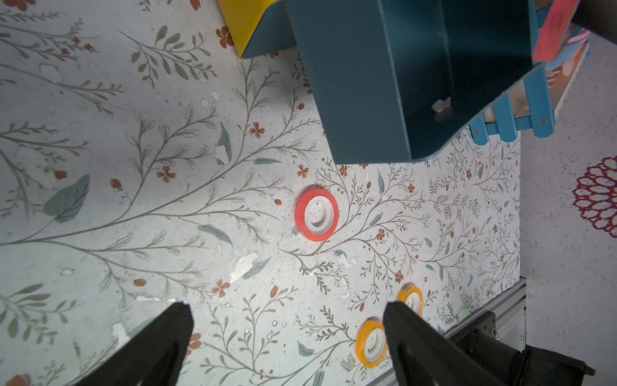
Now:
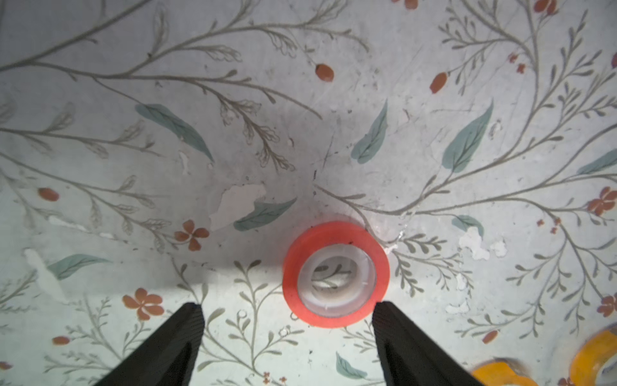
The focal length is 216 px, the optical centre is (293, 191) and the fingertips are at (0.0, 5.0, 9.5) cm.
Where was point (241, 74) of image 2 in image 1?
[245, 206]
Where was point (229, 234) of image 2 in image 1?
[240, 283]
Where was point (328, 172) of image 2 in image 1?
[283, 241]
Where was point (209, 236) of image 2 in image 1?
[230, 286]
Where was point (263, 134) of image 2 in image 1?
[255, 230]
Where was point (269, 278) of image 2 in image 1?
[261, 303]
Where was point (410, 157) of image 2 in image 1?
[314, 229]
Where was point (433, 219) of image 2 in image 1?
[326, 254]
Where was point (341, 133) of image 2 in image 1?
[286, 224]
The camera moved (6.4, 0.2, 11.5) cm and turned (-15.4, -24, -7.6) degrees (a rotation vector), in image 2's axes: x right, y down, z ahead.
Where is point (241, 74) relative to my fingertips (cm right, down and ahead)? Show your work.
Same point in image 1: (245, 206)
Lens distortion: small
With the camera's turn undone = (245, 206) rotated by (15.4, 24, 7.6) degrees = (340, 146)
Parallax in x = 340 - 241 = 99 px
Pixels from centre = 340 - 293 = 47 px
Depth = (focal length · move right - pixels from centre · move ahead) / parallax = (216 · 6.4 - 47 · 11.5) / 99 = (1382.4 - 540.5) / 99 = 841.9 / 99 = 8.5 cm
Right of the camera ≈ -2.0 cm
Down from the camera ≈ -4.3 cm
From the fingertips = (right, down, depth) - fingertips = (-2.0, -4.3, 8.5) - (0.0, 5.0, 9.5) = (-2.0, -9.3, -1.0) cm
Would closing now pinch that exact spot? no
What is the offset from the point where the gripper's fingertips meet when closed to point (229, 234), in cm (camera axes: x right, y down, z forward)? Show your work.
Same point in image 1: (240, 283)
Lens distortion: small
With the camera's turn undone = (240, 283) rotated by (15.4, 24, 7.6) degrees = (326, 217)
Parallax in x = 326 - 229 = 97 px
Pixels from centre = 326 - 293 = 33 px
Depth = (focal length · move right - pixels from centre · move ahead) / parallax = (216 · 6.4 - 33 · 11.5) / 97 = (1382.4 - 379.5) / 97 = 1002.9 / 97 = 10.3 cm
Right of the camera ≈ -3.0 cm
Down from the camera ≈ 1.9 cm
From the fingertips = (right, down, depth) - fingertips = (-3.0, 1.9, 10.3) - (0.0, 5.0, 9.5) = (-3.0, -3.1, 0.8) cm
Would closing now pinch that exact spot? no
